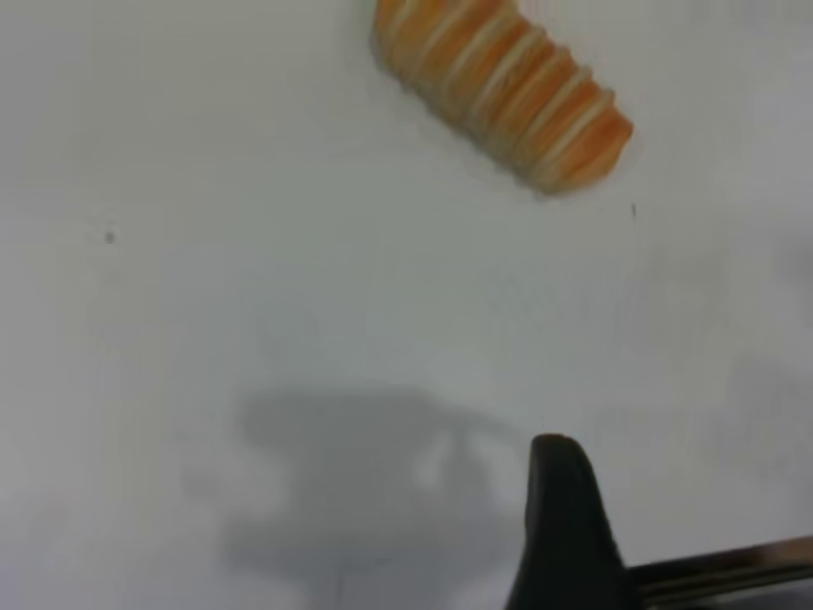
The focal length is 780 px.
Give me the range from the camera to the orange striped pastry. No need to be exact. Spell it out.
Three hundred seventy-four millimetres.
